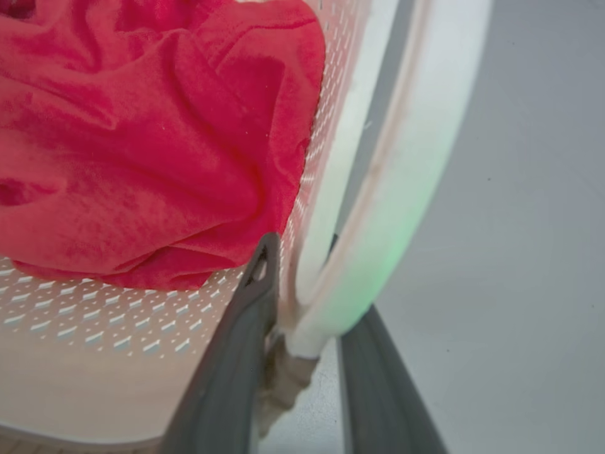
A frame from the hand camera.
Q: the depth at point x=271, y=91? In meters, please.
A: 0.180 meters.
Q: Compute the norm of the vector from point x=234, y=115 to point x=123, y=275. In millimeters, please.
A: 116 millimeters.
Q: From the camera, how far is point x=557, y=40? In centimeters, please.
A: 26.3 centimeters.
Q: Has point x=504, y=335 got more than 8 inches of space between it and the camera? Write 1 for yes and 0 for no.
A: 1
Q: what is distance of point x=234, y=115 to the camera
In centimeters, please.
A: 18.1 centimeters.
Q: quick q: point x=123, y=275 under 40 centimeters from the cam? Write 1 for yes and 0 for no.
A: 1
